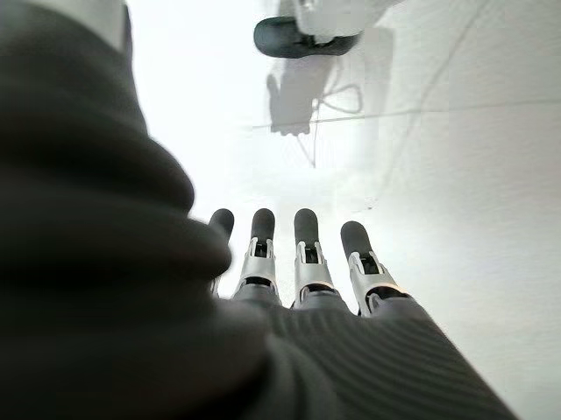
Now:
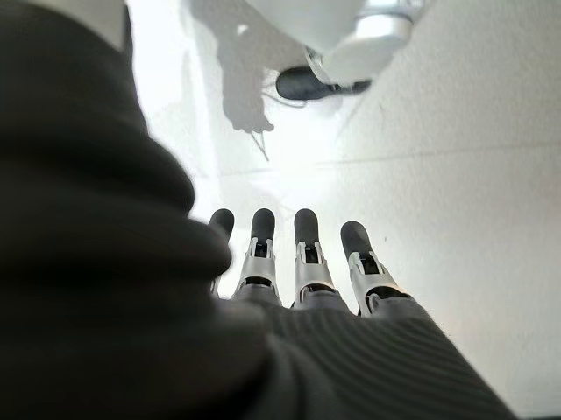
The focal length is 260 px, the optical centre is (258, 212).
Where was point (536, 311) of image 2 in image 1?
[529, 308]
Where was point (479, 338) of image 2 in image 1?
[459, 331]
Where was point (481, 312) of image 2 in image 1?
[463, 303]
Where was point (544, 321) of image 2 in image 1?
[539, 320]
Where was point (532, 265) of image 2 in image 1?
[526, 253]
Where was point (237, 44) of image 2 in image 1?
out of view
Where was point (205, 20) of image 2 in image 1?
out of view
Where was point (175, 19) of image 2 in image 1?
out of view
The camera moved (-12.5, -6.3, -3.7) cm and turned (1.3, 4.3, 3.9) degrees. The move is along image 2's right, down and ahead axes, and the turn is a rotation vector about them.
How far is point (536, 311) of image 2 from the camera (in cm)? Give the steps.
Match in image 1: (529, 308)
Lens distortion: too large to triangulate
Depth by eye ≈ 59.9 cm
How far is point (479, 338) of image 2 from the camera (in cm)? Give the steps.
Match in image 1: (459, 331)
Lens distortion: small
Without the rotation = (459, 331) rotated by (-1.3, -4.3, -3.9) degrees = (439, 319)
Shift in x = 439 − 479 = -40 px
Pixels from centre = 439 − 258 = 181 px
Depth = (focal length × move right − pixels from centre × move ahead) / shift = (260 × (-12.5) − 181 × (-3.7)) / (-40) = (-3250 − (-669.7)) / (-40) = -2580.3 / (-40) = 64.5 cm
